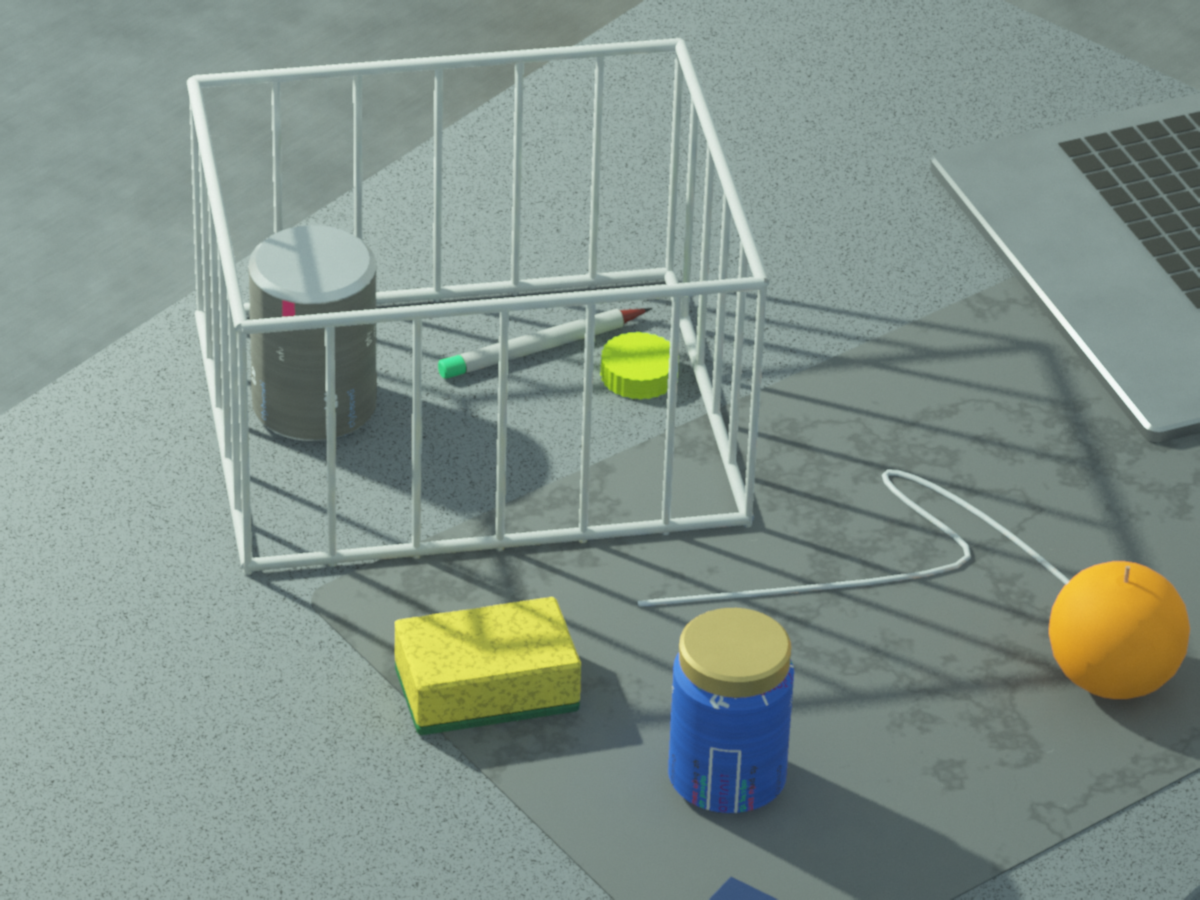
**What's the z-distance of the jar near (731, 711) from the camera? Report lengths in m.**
2.38 m from the camera.

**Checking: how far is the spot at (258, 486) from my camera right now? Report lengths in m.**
Around 2.64 m.

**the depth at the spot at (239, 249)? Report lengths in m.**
It's 3.93 m away.

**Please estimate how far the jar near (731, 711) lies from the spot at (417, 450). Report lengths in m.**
I get 0.27 m.

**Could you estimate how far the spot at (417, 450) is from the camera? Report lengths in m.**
Around 2.54 m.

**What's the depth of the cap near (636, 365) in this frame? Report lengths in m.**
2.72 m from the camera.

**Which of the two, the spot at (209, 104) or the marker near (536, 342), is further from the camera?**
The spot at (209, 104).

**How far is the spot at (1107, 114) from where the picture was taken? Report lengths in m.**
It's roughly 2.94 m from the lens.

